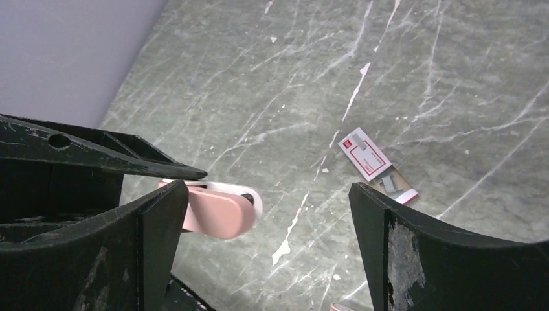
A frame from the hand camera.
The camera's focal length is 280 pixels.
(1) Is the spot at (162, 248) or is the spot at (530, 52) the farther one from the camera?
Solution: The spot at (530, 52)
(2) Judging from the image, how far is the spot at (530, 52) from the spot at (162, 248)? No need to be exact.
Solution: 46cm
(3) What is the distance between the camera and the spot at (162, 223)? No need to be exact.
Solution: 12cm
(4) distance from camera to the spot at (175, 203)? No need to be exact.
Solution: 13cm
